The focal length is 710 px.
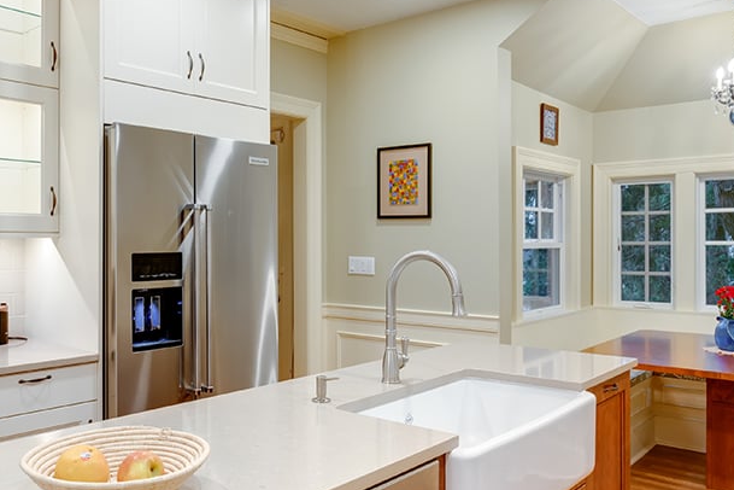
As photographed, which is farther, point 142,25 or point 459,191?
point 459,191

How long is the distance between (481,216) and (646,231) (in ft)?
6.13

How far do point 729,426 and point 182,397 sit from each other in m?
2.90

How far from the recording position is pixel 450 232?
4.13 m

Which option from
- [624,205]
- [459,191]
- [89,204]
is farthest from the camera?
[624,205]

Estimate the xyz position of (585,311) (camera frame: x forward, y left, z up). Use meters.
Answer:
(5.17, -1.51, -0.48)

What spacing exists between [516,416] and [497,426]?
7 cm

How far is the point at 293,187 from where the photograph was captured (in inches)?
183

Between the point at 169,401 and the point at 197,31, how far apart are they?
1.56m

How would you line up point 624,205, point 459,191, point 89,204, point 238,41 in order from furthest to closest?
point 624,205 > point 459,191 > point 238,41 > point 89,204

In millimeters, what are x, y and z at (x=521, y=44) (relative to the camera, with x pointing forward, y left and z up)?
(4035, -831, 1097)

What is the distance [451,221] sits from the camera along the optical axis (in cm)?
413

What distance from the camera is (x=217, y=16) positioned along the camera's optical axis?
3.12 metres

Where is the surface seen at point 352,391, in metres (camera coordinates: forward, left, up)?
(1.93, 0.04, -0.40)

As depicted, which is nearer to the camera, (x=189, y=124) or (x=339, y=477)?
(x=339, y=477)

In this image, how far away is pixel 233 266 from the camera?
9.75 ft

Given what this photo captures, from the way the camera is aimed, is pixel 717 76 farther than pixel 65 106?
Yes

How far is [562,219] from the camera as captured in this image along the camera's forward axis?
16.6 ft

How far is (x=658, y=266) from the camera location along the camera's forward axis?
206 inches

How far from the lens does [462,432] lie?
2243 mm

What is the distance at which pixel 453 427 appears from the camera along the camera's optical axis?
2.24m

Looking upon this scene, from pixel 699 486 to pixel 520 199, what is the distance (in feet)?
6.06

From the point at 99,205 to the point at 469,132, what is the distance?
219 cm
